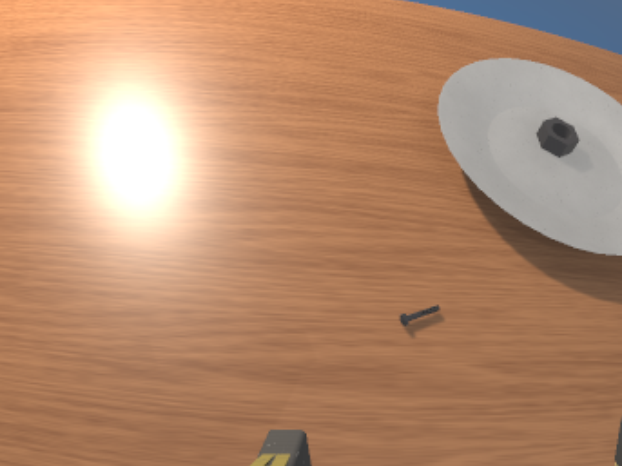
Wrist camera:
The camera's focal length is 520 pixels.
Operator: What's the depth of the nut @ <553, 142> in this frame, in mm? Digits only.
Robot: 414
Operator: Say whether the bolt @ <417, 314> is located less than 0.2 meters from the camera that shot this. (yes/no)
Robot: no
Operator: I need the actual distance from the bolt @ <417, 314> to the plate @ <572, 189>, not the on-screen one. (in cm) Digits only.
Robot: 19.5
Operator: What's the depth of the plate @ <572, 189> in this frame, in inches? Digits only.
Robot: 15.7
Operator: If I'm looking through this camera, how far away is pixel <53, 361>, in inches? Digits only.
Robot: 11.2
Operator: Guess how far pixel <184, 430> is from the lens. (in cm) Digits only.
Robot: 26.9
